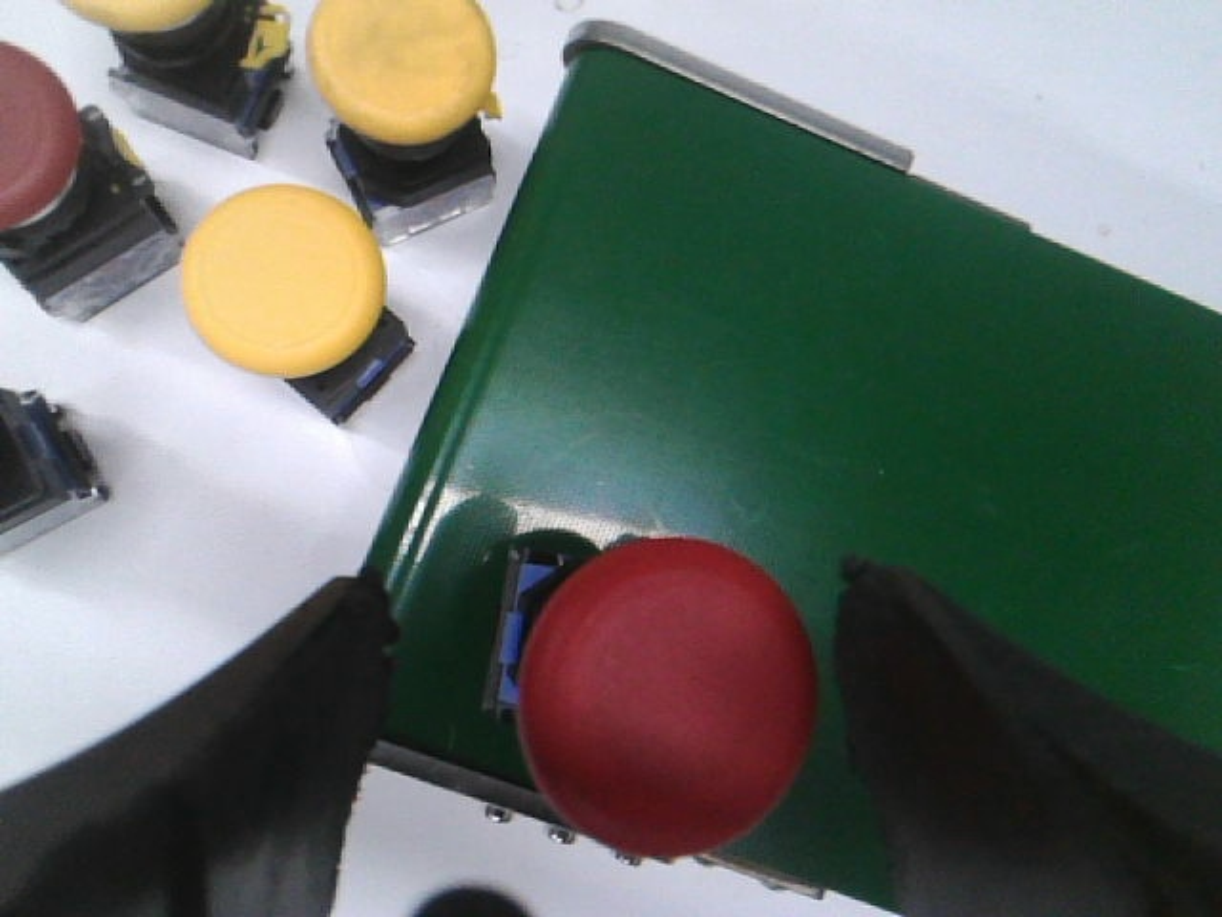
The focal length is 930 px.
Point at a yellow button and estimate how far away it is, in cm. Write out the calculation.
Pixel: (281, 266)
Edge pixels: (184, 281), (384, 281)
Apparent size = 384 - 184 = 200 px
Actual size: about 3.7 cm
Depth = focal length * actual size / apparent size = 930 * 3.7 / 200 = 17.2 cm
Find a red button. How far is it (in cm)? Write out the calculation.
Pixel: (673, 682)
Edge pixels: (668, 539), (668, 856)
Apparent size = 856 - 539 = 317 px
Actual size: about 3.6 cm
Depth = focal length * actual size / apparent size = 930 * 3.6 / 317 = 10.6 cm
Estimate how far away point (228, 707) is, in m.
0.083
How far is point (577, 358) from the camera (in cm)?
19.5
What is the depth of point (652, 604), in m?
0.108
